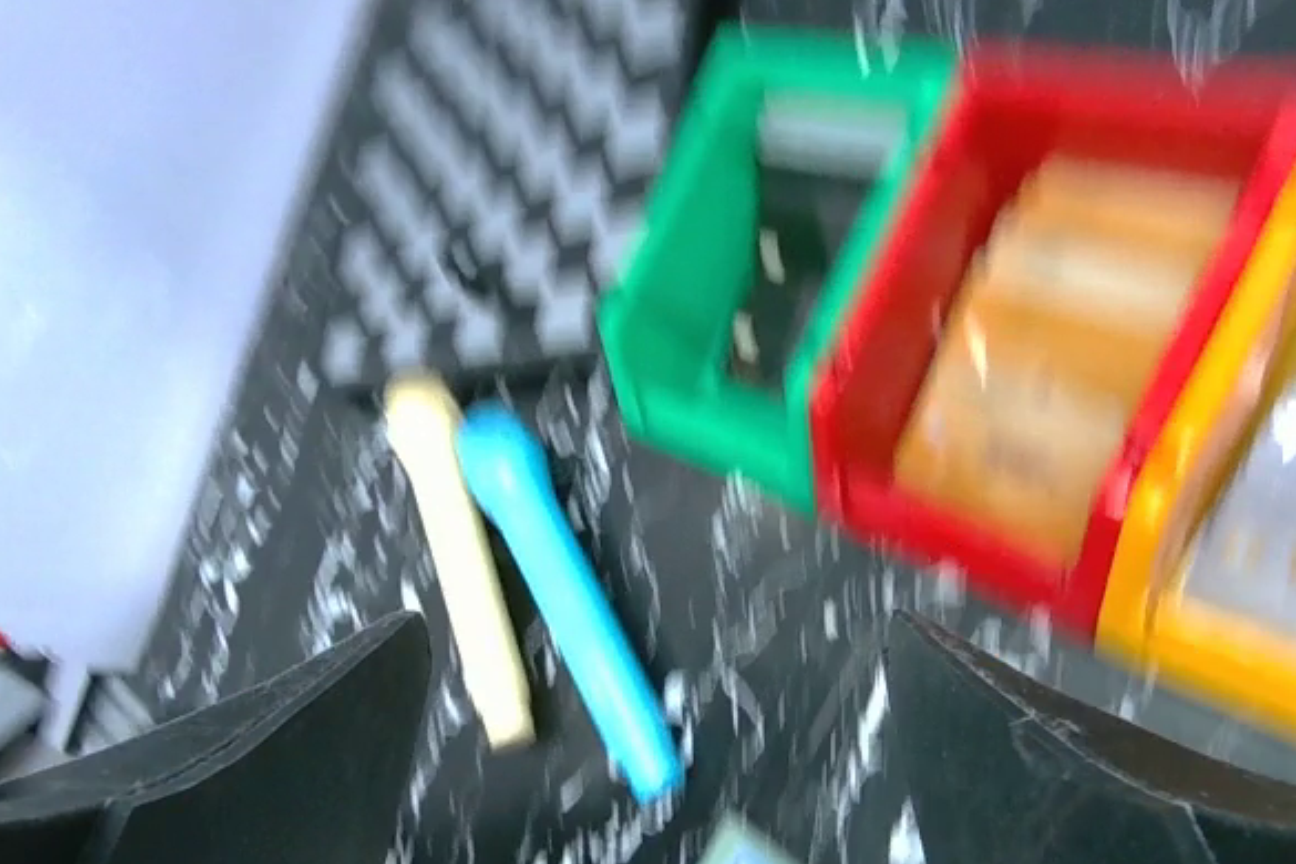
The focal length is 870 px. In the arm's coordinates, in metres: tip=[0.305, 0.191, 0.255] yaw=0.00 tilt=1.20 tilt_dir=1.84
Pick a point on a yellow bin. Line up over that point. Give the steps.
Yellow bin: at (1235, 661)
Where the gripper would land: (1014, 697)
Error right in the picture ~ 0.079 m
Error up in the picture ~ 0.007 m
Picture right, in the arm's axes = (cos(yaw), sin(yaw)) = (cos(0.00), sin(0.00)) = (1.000, 0.000)
Picture up, in the arm's axes = (-sin(yaw), cos(yaw)) = (0.000, 1.000)
Move = error right * picture right + error up * picture up = 0.079 * (1.000, 0.000) + 0.007 * (0.000, 1.000) = (0.079, 0.007) m
Goal = tip + move = (0.305, 0.191) + (0.079, 0.007) = (0.384, 0.198) m
Length of the move = sqrt(0.079**2 + 0.007**2) = 0.079 m
Lined up before the move (within 0.02 m)? 0.079 >= 0.02, so no
